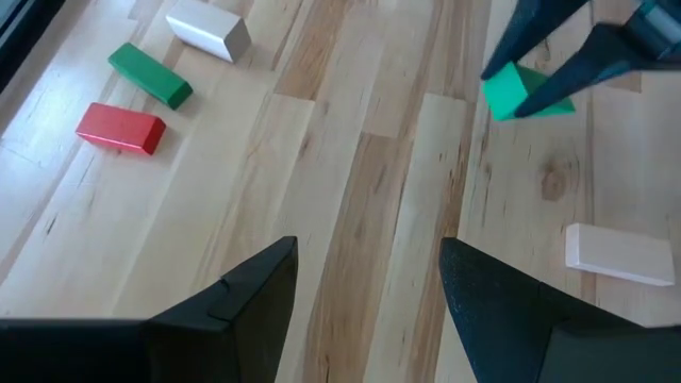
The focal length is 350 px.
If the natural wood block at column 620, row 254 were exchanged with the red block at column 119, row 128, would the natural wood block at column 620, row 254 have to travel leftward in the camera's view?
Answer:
yes
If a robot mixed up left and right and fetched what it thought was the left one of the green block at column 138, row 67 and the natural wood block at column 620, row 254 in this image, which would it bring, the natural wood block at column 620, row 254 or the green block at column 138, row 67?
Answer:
the natural wood block
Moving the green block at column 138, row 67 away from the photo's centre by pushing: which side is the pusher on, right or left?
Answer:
right
